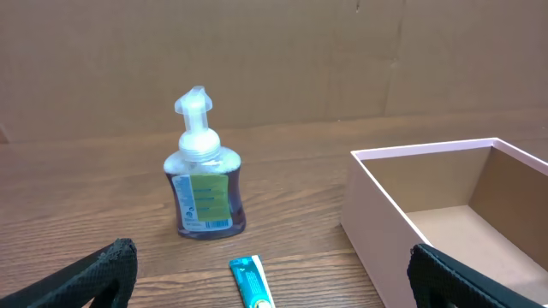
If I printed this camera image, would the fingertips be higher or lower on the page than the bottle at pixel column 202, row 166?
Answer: Lower
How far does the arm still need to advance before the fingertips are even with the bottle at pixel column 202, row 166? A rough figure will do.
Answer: 18 centimeters
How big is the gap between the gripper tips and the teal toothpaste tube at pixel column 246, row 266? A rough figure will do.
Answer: 21 centimeters
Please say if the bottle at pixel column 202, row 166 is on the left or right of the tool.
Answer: Left
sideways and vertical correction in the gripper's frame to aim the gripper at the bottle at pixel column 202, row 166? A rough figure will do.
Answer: 7 centimeters to the left and 6 centimeters down
